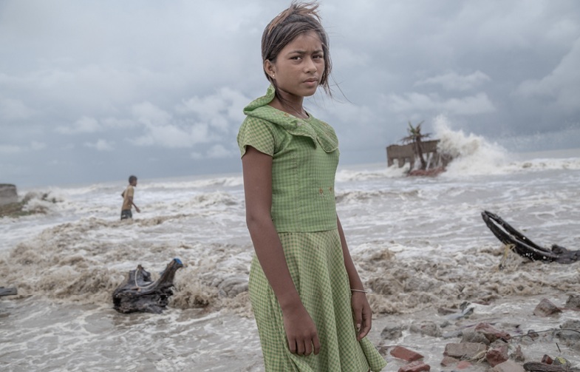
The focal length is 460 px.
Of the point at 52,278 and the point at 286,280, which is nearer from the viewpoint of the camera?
the point at 286,280

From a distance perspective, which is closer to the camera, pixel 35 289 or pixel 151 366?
pixel 151 366

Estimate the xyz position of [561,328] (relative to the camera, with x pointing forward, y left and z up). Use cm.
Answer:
(288, -170, -89)

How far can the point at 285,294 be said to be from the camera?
120cm

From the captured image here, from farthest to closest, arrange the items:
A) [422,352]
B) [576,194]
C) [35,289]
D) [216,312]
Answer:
[576,194] → [35,289] → [216,312] → [422,352]

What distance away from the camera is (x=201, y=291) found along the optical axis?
4723 mm

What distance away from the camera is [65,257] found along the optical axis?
23.3 feet

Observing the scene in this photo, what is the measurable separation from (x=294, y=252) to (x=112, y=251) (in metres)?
6.99

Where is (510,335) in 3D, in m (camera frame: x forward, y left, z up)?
(2.91, -1.39, -0.94)

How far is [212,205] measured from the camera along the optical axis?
17.7 m

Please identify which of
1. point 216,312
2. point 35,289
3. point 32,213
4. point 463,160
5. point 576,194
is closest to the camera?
point 216,312

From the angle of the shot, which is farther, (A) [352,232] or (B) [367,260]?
(A) [352,232]

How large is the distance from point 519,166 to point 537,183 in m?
8.91

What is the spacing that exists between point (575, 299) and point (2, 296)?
5.89 metres

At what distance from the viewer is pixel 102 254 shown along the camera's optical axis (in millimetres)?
7480

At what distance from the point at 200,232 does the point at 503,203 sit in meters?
7.41

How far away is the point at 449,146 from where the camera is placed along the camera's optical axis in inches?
1038

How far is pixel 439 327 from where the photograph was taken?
3318 mm

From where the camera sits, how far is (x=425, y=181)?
22031 millimetres

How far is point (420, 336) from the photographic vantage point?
3.22 metres

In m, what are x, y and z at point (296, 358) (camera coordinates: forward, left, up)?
(1.24, -0.02, -0.46)

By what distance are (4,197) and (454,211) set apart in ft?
63.3

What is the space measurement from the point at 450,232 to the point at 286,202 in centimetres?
710
